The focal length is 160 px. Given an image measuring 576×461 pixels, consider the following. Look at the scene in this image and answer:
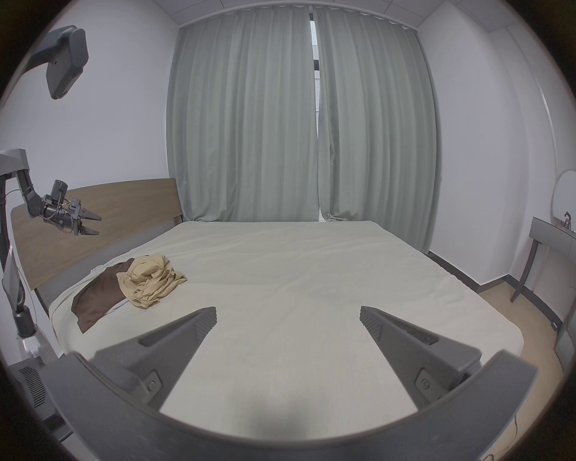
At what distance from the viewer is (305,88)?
108.7 cm

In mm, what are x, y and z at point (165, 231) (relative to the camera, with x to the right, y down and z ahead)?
(-1188, 8, 1276)

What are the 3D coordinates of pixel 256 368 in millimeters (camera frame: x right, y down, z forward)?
(-68, 299, 266)

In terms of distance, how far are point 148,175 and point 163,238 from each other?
2.089ft

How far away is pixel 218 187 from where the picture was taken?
1414mm

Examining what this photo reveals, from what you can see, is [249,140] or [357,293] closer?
[357,293]

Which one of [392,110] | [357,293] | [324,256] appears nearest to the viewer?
[357,293]

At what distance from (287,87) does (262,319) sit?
167.3 centimetres

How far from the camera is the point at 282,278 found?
1.964ft

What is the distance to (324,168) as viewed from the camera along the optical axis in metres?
1.31

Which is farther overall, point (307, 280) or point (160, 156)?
point (160, 156)

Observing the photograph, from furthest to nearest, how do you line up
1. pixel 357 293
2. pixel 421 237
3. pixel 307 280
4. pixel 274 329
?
pixel 421 237 → pixel 307 280 → pixel 357 293 → pixel 274 329

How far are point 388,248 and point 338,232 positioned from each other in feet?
1.24

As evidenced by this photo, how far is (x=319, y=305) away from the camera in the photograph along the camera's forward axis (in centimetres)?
44.7

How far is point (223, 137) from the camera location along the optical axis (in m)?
1.24

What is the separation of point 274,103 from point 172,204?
1.36m

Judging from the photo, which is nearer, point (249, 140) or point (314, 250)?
point (314, 250)

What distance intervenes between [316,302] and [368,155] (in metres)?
1.37

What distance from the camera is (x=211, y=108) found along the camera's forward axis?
1.15 metres

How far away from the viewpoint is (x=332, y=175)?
1344 mm

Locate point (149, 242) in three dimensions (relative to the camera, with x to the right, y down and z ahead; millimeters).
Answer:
(-1066, 85, 952)

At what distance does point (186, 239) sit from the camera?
1.02 metres

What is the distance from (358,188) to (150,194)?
1863 mm
